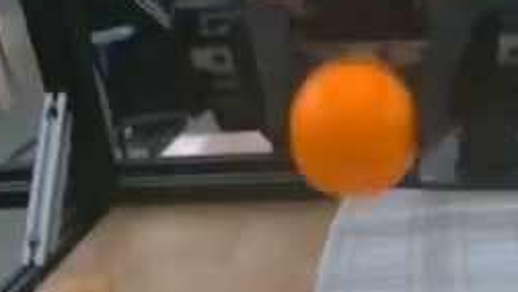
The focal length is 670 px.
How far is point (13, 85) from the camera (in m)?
3.70
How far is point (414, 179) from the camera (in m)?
0.58
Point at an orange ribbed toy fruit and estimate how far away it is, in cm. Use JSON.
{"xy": [350, 114], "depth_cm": 25.4}
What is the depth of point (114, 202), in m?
0.62
